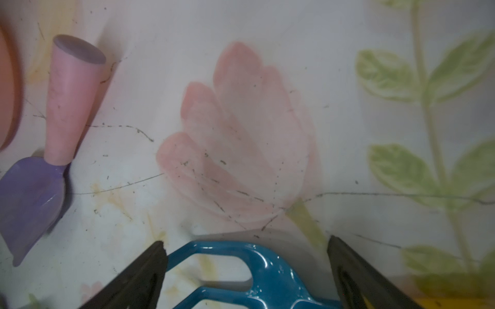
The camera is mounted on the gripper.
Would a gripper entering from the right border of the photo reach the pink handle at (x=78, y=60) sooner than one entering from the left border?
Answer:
No
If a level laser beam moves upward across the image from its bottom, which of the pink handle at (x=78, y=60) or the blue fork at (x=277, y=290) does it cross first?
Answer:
The blue fork
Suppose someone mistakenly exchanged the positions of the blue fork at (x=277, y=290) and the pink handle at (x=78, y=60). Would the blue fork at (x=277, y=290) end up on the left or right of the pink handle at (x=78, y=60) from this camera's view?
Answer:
Left
